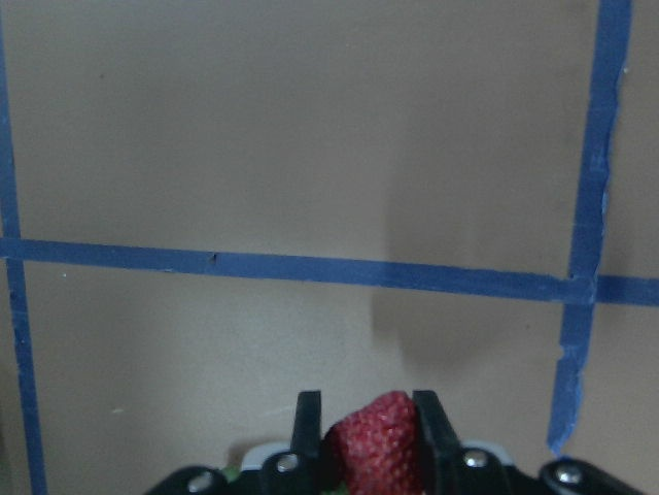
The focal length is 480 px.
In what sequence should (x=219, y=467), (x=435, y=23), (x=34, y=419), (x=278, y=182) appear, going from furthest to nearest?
(x=34, y=419)
(x=219, y=467)
(x=278, y=182)
(x=435, y=23)

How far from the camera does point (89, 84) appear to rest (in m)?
0.195

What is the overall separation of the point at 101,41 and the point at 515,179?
6.63 inches

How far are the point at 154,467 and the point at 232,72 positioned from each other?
179 millimetres

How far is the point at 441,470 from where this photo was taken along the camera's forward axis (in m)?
0.116

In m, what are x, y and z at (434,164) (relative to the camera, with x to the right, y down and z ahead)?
(0.037, -0.030, 0.170)

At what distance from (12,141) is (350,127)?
151 millimetres

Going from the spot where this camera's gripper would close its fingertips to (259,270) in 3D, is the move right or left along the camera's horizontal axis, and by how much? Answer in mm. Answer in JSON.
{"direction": "left", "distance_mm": 41}

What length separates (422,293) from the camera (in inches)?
7.04

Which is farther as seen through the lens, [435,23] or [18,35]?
[18,35]

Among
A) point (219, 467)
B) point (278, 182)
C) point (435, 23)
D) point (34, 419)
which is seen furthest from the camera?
point (34, 419)

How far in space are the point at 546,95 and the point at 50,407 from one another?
0.833 feet

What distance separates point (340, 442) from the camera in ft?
0.450

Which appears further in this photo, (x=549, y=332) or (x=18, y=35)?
(x=18, y=35)

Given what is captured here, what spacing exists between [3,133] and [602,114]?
239 mm

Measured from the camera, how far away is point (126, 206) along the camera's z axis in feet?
0.661

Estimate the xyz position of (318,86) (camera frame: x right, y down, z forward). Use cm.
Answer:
(-0.4, -5.9, 17.4)

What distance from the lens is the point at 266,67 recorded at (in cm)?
17.7

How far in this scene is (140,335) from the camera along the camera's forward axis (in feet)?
0.693

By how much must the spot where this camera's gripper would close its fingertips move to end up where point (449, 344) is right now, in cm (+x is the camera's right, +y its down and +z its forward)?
(3.2, -2.2, 2.0)

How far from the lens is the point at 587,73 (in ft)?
0.505

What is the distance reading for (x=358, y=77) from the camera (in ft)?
0.559

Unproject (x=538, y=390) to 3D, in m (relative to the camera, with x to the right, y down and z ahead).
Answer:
(0.076, 0.052, 0.176)

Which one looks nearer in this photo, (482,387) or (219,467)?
(482,387)

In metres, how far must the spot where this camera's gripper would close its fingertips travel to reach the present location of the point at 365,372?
0.031

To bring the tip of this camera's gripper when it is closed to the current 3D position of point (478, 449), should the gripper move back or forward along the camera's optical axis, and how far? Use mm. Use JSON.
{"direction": "back", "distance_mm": 44}

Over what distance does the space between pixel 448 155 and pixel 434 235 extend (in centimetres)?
2.9
